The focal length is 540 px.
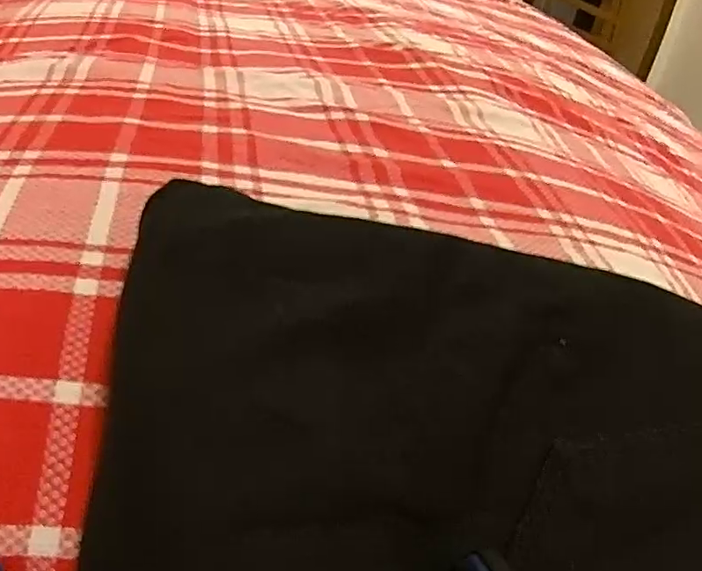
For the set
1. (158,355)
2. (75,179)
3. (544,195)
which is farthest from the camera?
(544,195)

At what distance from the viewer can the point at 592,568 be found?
0.12 m

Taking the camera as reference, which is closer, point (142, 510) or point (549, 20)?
point (142, 510)

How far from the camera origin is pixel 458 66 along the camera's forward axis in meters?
0.45

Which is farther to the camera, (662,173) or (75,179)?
(662,173)

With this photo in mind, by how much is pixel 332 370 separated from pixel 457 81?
349 millimetres

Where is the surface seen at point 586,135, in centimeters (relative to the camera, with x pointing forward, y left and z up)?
(41.9, -20.4, 13.4)

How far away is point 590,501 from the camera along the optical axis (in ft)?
0.43

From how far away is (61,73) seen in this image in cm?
28.4

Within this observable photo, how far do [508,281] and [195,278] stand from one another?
0.328ft

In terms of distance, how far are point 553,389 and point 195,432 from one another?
10.3cm

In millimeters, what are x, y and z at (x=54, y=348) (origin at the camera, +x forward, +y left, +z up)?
(132, 81, -15)

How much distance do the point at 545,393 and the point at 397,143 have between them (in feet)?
0.61

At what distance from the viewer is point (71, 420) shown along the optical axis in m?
0.12

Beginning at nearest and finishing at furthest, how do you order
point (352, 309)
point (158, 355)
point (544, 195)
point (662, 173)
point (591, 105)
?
point (158, 355), point (352, 309), point (544, 195), point (662, 173), point (591, 105)

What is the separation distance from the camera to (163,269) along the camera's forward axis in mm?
150

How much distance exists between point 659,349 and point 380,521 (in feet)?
0.41

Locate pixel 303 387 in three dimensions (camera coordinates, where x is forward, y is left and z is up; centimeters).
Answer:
(13.1, 1.2, -2.5)

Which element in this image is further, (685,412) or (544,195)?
(544,195)

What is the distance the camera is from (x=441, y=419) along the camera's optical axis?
0.14m

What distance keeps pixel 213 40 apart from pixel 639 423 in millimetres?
383

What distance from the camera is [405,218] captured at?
23.4 centimetres

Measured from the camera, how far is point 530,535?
121 millimetres
